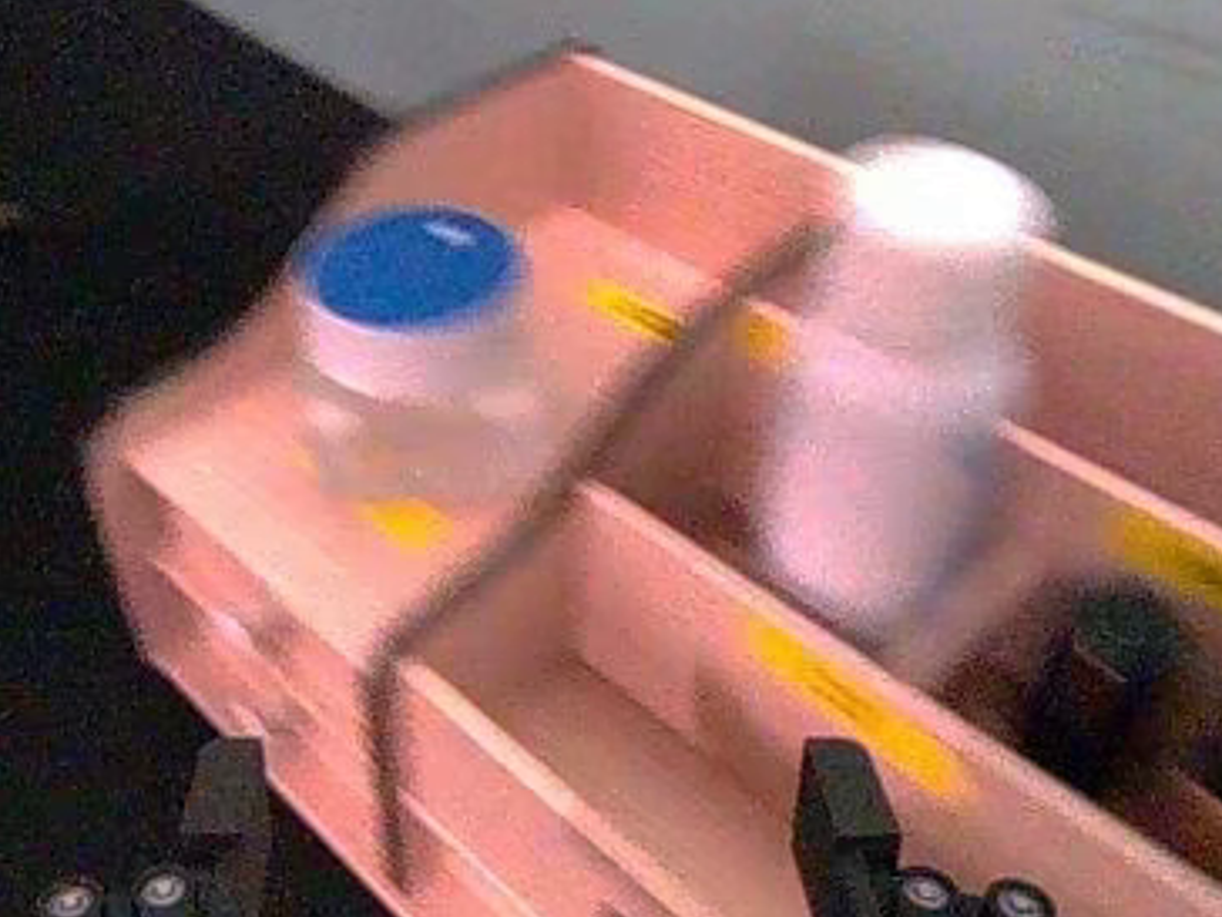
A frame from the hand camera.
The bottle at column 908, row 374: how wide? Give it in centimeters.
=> 3.9 centimeters
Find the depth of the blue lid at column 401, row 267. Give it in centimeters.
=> 31.1 centimeters
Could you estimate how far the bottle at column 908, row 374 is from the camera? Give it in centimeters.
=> 24.0 centimeters
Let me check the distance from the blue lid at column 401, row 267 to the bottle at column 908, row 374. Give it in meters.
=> 0.122 meters
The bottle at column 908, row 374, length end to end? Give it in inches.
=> 4.0 inches
